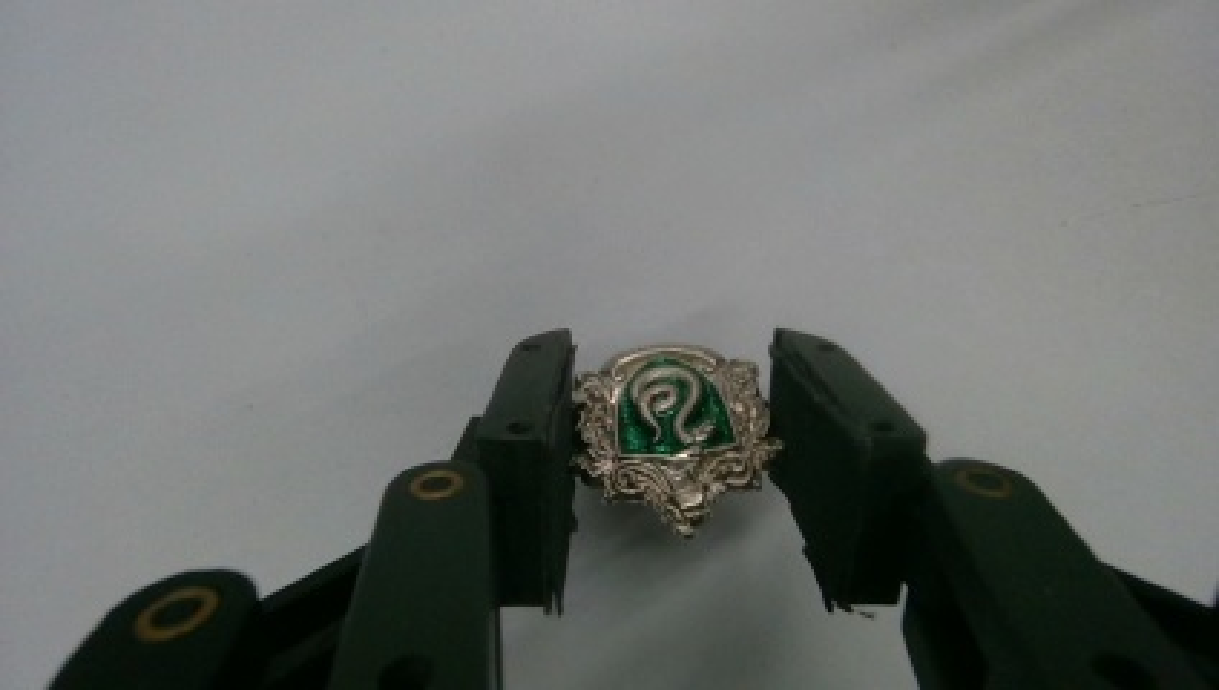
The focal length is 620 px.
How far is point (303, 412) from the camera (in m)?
0.126
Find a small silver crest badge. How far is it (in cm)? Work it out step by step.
Pixel: (674, 412)
Edge pixels: (585, 441), (777, 441)
Size in the image = 777 − 585 = 192 px
Physical size ≈ 2.8 cm
Distance = focal length × physical size ÷ size in the image = 620 × 2.8 ÷ 192 = 9.0 cm
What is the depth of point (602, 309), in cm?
13.5
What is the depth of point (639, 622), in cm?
11.2
